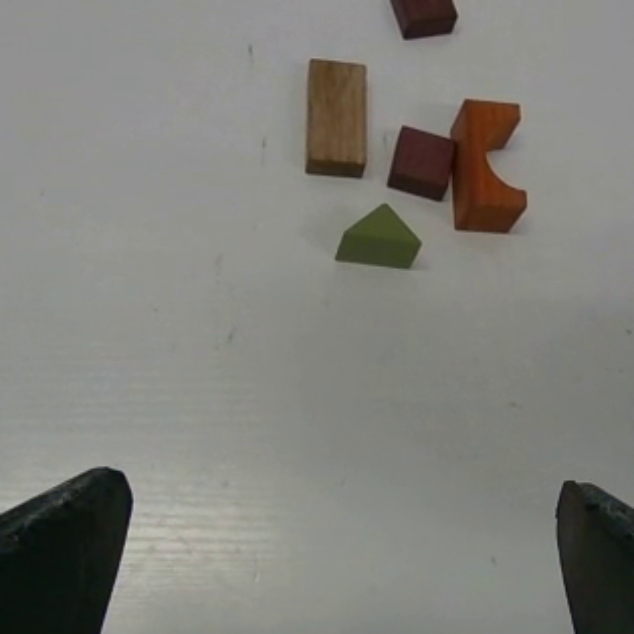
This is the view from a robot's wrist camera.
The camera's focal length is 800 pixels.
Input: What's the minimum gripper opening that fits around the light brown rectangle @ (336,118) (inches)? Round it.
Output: 1 in
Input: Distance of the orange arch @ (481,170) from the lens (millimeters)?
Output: 391 mm
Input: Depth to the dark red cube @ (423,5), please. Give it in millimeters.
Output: 426 mm
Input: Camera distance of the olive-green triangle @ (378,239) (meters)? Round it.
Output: 0.37 m
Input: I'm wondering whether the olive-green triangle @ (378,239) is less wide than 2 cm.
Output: No
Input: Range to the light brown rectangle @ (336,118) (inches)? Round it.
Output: 16 in
